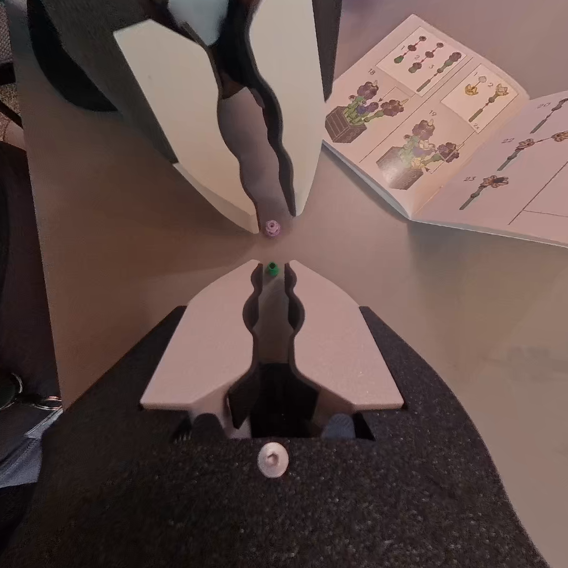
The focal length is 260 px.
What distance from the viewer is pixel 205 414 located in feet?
0.199

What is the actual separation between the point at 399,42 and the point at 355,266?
164mm

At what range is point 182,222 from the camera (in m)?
0.158

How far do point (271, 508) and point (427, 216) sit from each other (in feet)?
0.513

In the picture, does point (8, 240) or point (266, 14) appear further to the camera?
point (8, 240)

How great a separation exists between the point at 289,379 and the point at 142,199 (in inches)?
5.51

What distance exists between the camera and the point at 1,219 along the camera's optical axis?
160 mm

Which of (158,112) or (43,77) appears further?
(43,77)

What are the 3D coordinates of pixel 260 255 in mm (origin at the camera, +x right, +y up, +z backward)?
(-15, 18, -156)

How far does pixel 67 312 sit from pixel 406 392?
0.579 ft

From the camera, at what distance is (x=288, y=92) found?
104 millimetres

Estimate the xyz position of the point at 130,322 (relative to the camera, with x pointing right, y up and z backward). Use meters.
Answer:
(-0.088, -0.022, -0.148)

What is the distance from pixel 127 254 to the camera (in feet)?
0.506

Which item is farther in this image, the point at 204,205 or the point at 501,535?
the point at 204,205

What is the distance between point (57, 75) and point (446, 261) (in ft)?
0.871

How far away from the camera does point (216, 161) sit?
110 mm

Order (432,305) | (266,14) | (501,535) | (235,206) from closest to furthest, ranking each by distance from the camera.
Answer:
(501,535) < (266,14) < (235,206) < (432,305)

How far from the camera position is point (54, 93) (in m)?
0.169

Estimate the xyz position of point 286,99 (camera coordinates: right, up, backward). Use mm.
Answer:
(1, 76, -106)

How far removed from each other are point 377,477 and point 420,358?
0.127ft

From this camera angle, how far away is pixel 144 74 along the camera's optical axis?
85 mm

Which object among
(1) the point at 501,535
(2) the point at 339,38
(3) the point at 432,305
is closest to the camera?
(1) the point at 501,535

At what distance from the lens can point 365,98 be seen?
6.80 inches
